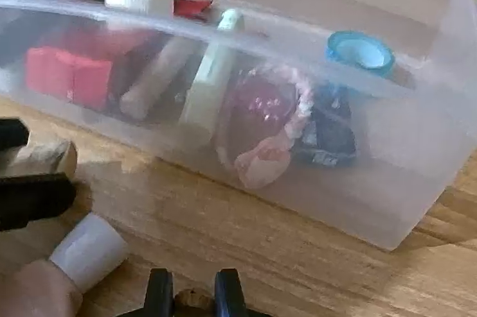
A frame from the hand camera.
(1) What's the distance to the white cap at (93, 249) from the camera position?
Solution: Around 130 millimeters
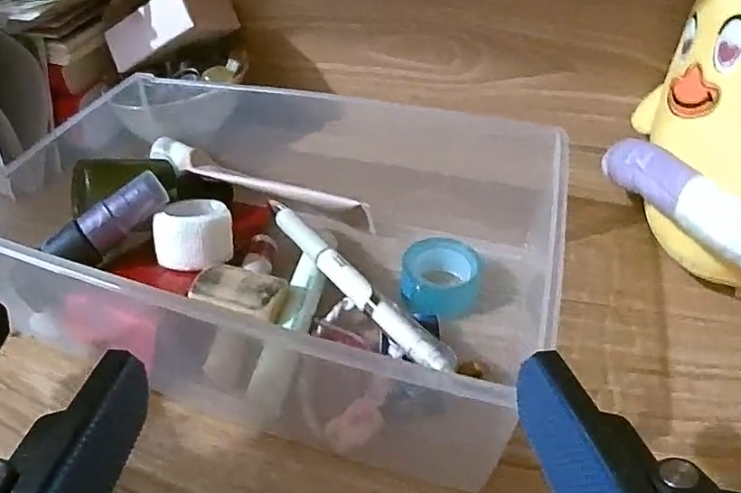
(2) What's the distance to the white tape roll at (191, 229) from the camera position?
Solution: Around 255 millimeters
